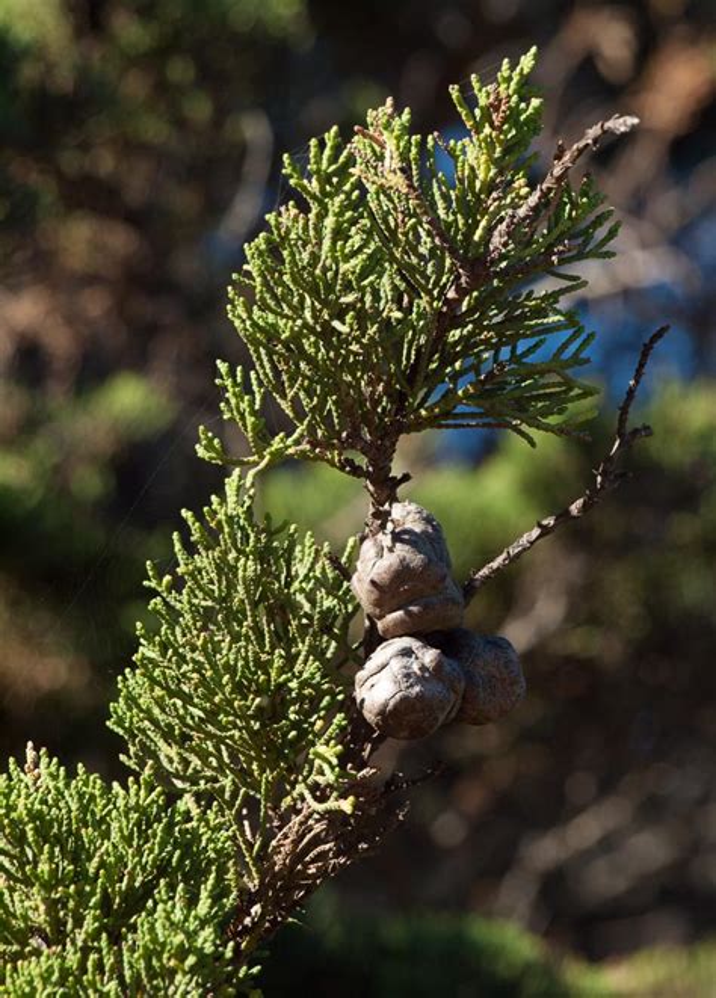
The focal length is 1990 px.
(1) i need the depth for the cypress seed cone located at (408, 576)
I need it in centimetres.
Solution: 43.4 cm
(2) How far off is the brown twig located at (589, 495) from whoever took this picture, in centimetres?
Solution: 44.7 cm
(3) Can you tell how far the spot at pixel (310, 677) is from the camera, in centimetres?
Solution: 44.2 cm
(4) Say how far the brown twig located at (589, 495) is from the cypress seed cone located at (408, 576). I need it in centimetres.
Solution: 4.7 cm
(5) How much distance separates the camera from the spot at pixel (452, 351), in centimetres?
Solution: 46.0 cm
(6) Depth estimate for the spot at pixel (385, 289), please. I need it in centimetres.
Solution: 45.7 cm
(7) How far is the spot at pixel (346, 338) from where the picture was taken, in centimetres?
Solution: 44.9 cm
